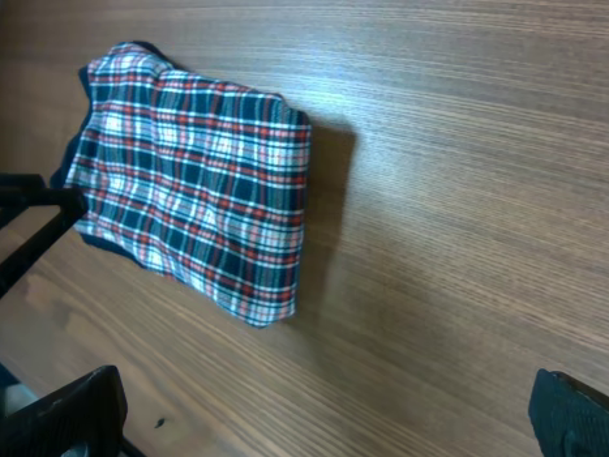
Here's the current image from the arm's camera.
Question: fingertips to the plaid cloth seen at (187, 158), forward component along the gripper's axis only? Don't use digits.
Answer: Thirty-six centimetres.

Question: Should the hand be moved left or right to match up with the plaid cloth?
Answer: Left.

